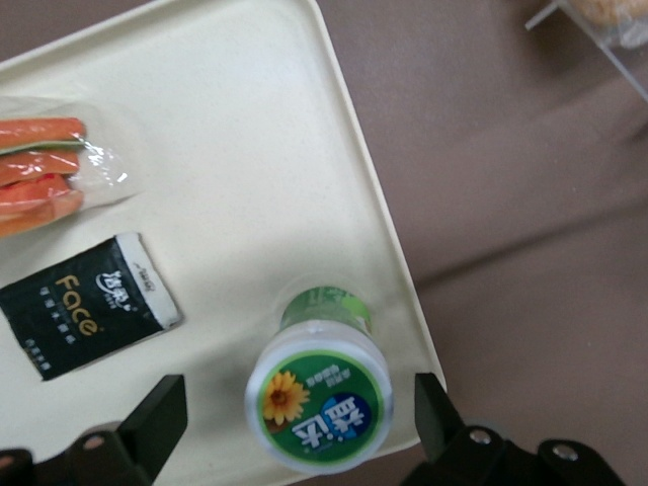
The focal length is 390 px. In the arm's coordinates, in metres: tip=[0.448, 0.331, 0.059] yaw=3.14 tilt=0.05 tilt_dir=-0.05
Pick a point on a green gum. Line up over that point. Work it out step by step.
Green gum: pixel (318, 396)
Going straight down, the gripper lands at: (303, 377)
Offset right in the image: about 0.007 m
Offset up in the image: about 0.001 m
Image right, in the arm's axes = (cos(yaw), sin(yaw)) = (cos(3.14), sin(3.14)) = (-1.000, 0.002)
Image up, in the arm's axes = (-sin(yaw), cos(yaw)) = (-0.002, -1.000)
Move = offset right * image right + offset up * image up = 0.007 * (-1.000, 0.002) + 0.001 * (-0.002, -1.000) = (-0.007, -0.001) m
New position = tip + move = (0.448, 0.331) + (-0.007, -0.001) = (0.441, 0.330) m
Length of the move = sqrt((-0.007)^2 + (-0.001)^2) = 0.007 m
Lined up before moving (within 0.02 m)? 0.007 < 0.02, so yes
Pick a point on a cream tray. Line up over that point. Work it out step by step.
Cream tray: pixel (253, 152)
Going straight down, the gripper lands at: (303, 377)
Offset right in the image: about -0.032 m
Offset up in the image: about 0.096 m
Image right, in the arm's axes = (cos(yaw), sin(yaw)) = (cos(3.14), sin(3.14)) = (-1.000, 0.002)
Image up, in the arm's axes = (-sin(yaw), cos(yaw)) = (-0.002, -1.000)
Move = offset right * image right + offset up * image up = -0.032 * (-1.000, 0.002) + 0.096 * (-0.002, -1.000) = (0.032, -0.096) m
New position = tip + move = (0.448, 0.331) + (0.032, -0.096) = (0.480, 0.235) m
Length of the move = sqrt(0.032^2 + (-0.096)^2) = 0.101 m
Lined up before moving (within 0.02 m)? 0.101 >= 0.02, so no
